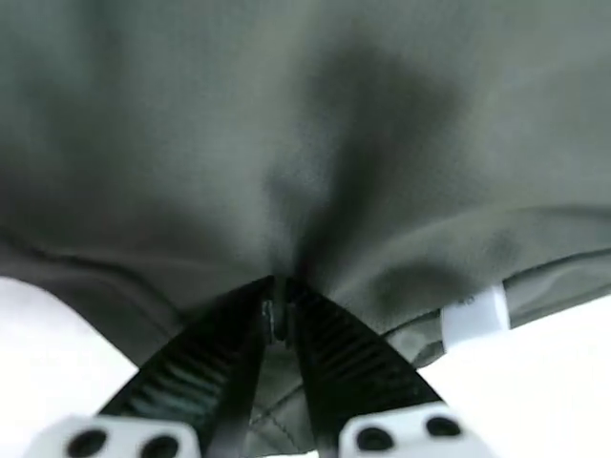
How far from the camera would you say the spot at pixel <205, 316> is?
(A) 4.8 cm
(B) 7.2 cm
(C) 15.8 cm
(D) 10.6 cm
D
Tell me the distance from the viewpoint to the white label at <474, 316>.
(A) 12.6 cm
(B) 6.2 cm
A
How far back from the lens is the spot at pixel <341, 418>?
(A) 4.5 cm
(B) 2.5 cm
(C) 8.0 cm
C
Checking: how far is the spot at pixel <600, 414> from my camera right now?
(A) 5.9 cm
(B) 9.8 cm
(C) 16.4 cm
C
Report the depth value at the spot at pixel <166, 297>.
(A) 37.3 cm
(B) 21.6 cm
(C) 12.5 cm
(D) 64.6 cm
C
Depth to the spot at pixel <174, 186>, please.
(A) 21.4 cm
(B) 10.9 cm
B
